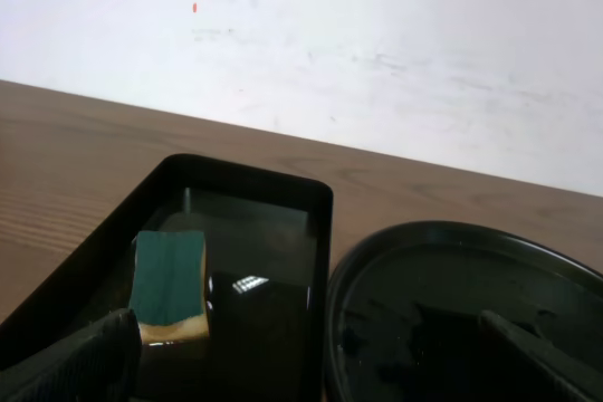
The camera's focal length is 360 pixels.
the sponge left or right of hand	Left.
estimated depth of the sponge	26.7 centimeters.
